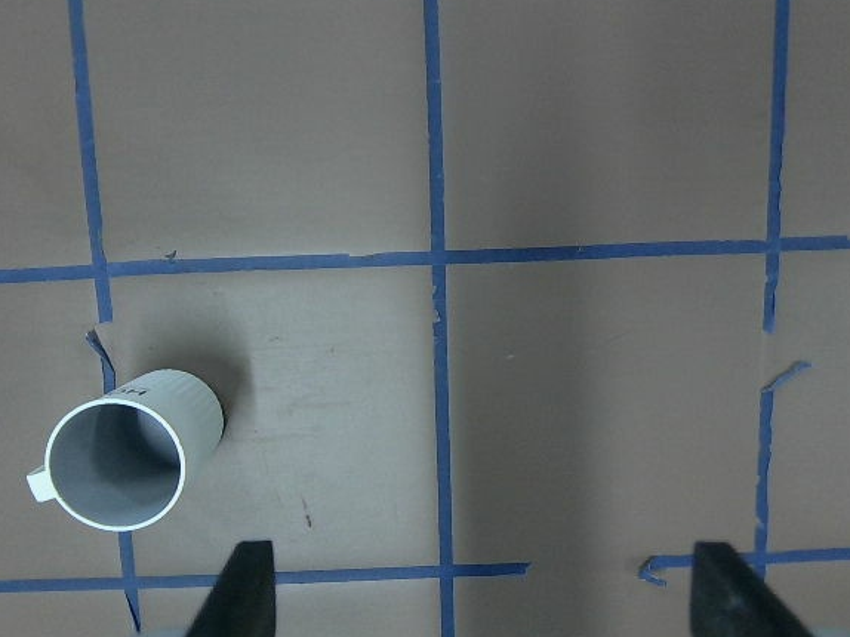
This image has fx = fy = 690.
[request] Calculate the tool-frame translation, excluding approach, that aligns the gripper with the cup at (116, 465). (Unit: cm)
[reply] In the gripper frame, pointing the fingers straight at the cup at (116, 465) calls for a shift of 22.5 cm left and 8.1 cm down.
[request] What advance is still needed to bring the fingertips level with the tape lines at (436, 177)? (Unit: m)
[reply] The fingertips would come level with the tape lines at (436, 177) after a forward move of 0.331 m.
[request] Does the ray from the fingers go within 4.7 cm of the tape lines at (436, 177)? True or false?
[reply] false
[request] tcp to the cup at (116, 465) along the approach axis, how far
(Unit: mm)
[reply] In the pointing direction, the distance still to close between the jaws and the cup at (116, 465) is 298 mm.
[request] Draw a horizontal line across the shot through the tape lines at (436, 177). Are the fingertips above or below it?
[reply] In the shot, the fingertips are below the tape lines at (436, 177).
